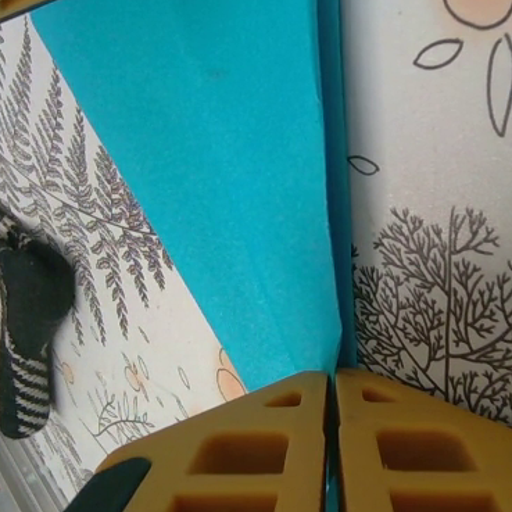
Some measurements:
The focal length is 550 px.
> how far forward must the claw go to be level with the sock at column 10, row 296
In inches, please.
Moving straight along its axis, the tool tip reaches the level of the sock at column 10, row 296 after 2.9 inches.
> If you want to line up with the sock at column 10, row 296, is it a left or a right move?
From the hand's current position, the sock at column 10, row 296 is to the left.
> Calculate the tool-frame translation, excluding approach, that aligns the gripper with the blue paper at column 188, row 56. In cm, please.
The alignment correction needed for the blue paper at column 188, row 56 in the end effector's frame is 2.6 centimetres to the left and 5.2 centimetres up.
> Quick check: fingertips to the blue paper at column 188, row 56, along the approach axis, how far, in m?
The gripper's remaining advance to be level with the blue paper at column 188, row 56 is 0.029 metres.
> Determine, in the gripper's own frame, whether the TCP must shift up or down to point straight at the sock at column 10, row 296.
In the gripper's own frame, pointing straight at the sock at column 10, row 296 requires the gripper to move down.
